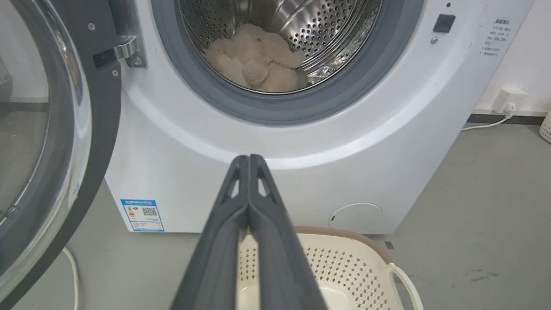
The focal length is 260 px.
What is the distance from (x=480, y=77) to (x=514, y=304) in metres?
0.505

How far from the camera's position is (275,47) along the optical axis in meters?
0.553

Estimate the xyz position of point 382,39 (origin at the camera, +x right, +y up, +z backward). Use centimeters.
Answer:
(15.0, 16.4, -37.3)

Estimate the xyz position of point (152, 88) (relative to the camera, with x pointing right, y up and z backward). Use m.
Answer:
(-0.185, 0.098, -0.371)

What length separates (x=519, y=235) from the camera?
0.702 meters

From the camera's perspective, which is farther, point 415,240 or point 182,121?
point 415,240

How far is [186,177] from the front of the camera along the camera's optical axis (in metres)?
0.465

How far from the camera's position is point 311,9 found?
666 millimetres

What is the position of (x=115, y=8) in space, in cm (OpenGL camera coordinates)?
(-19.7, 17.9, -29.4)

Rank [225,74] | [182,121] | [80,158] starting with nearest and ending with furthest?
[80,158] < [182,121] < [225,74]

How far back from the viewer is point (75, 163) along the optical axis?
202 millimetres

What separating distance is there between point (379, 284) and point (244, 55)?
50.0cm

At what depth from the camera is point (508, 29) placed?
0.340m

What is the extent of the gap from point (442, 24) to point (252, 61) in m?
0.333

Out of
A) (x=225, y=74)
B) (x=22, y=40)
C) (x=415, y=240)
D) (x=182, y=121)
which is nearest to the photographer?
(x=22, y=40)

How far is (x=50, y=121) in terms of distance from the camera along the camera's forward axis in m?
0.231

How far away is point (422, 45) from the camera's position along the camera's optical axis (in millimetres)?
365

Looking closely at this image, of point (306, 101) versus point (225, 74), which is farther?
point (225, 74)

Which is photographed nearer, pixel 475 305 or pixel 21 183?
pixel 21 183

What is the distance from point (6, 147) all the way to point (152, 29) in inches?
8.28

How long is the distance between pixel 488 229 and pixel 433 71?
556 mm

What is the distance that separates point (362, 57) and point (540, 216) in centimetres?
77.2

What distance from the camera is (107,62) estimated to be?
287mm
